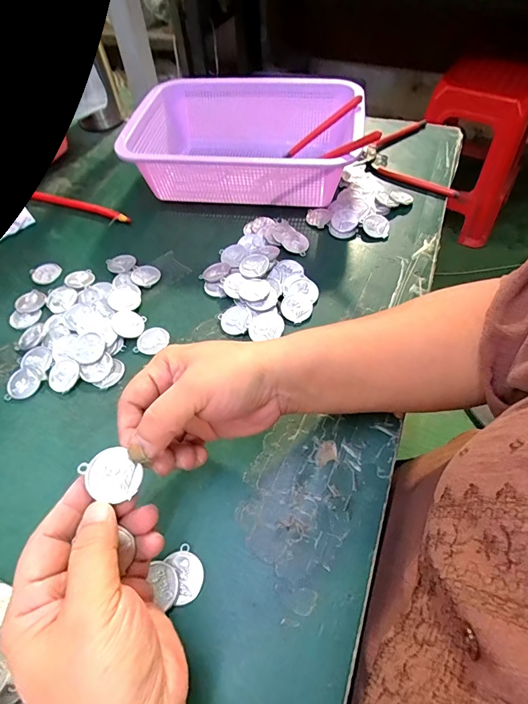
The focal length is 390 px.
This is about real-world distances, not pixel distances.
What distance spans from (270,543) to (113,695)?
0.126m

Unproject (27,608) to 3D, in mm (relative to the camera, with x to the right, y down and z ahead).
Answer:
(-106, 115, 176)

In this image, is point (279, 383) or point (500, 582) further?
point (279, 383)

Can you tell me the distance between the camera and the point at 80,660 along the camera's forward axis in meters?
0.156

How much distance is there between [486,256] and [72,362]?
1575 mm

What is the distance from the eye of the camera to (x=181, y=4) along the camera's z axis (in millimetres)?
1271

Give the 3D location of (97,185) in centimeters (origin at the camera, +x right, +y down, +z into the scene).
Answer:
(-21.4, -21.4, 50.7)

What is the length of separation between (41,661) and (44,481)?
15.8 centimetres

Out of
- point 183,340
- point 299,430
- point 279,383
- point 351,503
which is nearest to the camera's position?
point 279,383

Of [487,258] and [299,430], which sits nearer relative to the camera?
[299,430]

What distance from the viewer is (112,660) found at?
6.16 inches

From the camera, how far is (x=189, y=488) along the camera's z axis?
0.284 m

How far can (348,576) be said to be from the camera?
0.248m

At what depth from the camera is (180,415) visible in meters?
0.216

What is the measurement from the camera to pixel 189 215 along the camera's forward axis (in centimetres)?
46.4

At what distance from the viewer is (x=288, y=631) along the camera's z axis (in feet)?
0.766

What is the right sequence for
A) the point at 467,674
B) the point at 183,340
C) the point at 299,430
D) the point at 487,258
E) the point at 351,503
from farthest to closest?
the point at 487,258 → the point at 183,340 → the point at 299,430 → the point at 351,503 → the point at 467,674

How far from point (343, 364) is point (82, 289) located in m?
0.283

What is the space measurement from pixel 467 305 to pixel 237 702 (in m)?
0.284

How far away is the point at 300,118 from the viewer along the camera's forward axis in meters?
0.511

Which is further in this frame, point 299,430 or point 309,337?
point 299,430

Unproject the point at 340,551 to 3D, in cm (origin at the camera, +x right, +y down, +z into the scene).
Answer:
(5.0, 13.0, 25.6)

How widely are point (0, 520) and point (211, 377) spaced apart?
0.650ft
